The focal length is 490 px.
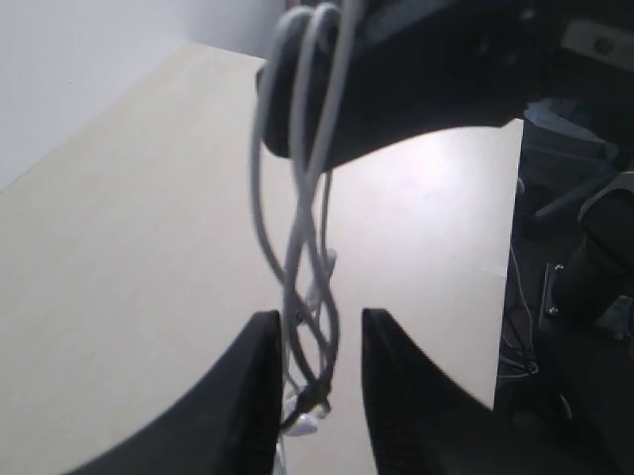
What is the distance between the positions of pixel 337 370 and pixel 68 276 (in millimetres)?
348

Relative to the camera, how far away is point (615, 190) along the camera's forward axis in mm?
489

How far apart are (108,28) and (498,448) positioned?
893 mm

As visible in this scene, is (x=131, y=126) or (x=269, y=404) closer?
(x=269, y=404)

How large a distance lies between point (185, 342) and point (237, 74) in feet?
1.94

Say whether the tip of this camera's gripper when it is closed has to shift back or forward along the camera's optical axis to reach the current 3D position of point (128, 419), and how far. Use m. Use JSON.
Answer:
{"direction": "forward", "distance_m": 0.368}

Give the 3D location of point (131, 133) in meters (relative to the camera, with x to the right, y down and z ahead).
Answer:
(-0.305, -0.137, 0.814)

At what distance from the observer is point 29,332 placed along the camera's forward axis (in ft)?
1.80

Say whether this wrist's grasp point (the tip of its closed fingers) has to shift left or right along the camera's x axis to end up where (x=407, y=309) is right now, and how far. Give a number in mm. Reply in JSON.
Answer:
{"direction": "right", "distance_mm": 111}

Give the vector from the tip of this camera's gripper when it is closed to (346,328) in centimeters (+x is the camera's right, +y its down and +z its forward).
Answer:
(3.5, 10.0, 45.1)

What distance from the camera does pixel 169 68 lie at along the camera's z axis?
0.97 m

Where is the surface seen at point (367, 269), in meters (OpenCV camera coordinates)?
(0.068, 0.071, 0.634)

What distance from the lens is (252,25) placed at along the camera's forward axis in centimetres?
131.4

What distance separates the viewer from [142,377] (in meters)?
0.52

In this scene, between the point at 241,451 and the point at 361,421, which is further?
the point at 361,421

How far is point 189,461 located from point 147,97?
91.3 centimetres

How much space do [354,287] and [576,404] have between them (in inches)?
10.55

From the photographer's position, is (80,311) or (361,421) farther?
(80,311)

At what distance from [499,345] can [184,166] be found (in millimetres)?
512

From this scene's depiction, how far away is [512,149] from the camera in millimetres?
833

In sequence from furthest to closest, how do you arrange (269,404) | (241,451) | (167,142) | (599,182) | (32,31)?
(599,182), (167,142), (32,31), (269,404), (241,451)

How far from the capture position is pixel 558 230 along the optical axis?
1736mm

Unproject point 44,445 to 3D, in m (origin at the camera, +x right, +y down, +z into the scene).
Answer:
(-0.257, 0.219, 0.466)

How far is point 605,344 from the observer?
0.55 meters

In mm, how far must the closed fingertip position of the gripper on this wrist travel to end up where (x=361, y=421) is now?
419

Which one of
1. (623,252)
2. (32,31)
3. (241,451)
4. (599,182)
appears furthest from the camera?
(599,182)

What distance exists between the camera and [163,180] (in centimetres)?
73.6
